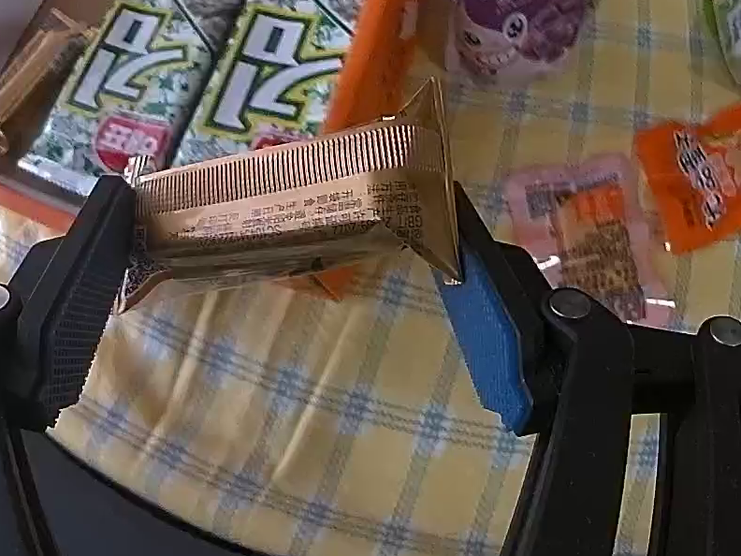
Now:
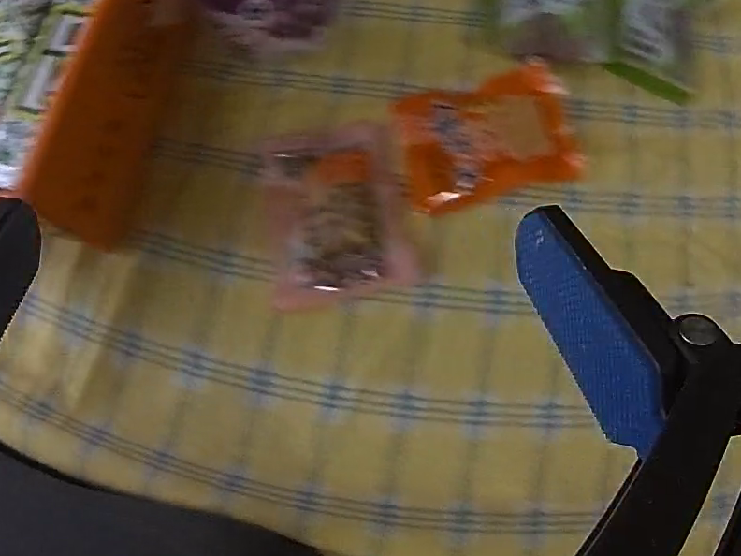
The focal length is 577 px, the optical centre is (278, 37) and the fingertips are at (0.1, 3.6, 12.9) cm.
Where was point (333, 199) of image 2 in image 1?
[591, 238]
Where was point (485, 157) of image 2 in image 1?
[727, 193]
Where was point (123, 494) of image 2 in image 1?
out of view
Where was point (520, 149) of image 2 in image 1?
out of view
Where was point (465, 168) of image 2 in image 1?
[710, 203]
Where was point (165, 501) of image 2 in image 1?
out of view
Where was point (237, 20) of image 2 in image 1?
[499, 36]
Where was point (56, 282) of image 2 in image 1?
[263, 336]
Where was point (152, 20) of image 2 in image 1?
[402, 30]
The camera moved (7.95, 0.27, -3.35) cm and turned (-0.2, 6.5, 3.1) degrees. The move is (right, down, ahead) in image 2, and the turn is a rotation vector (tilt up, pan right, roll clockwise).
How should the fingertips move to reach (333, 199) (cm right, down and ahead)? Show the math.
Same point in image 1: (591, 238)
Lens distortion: too large to triangulate
Depth by eye ≈ 23.9 cm
Right of the camera ≈ 2.3 cm
Down from the camera ≈ 6.9 cm
Offset = (right, down, depth) − fingertips = (2.3, 6.9, 23.9) − (0.1, 3.6, 12.9) = (2.2, 3.3, 11.0) cm
Between the fingers? no
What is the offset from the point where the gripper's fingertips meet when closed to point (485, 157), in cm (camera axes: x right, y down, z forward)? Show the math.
Same point in image 1: (727, 193)
Lens distortion: too large to triangulate
Depth by eye ≈ 23.3 cm
Right of the camera ≈ 8.9 cm
Down from the camera ≈ 5.1 cm
Offset = (right, down, depth) − fingertips = (8.9, 5.1, 23.3) − (0.1, 3.6, 12.9) = (8.8, 1.5, 10.4) cm
Between the fingers? no
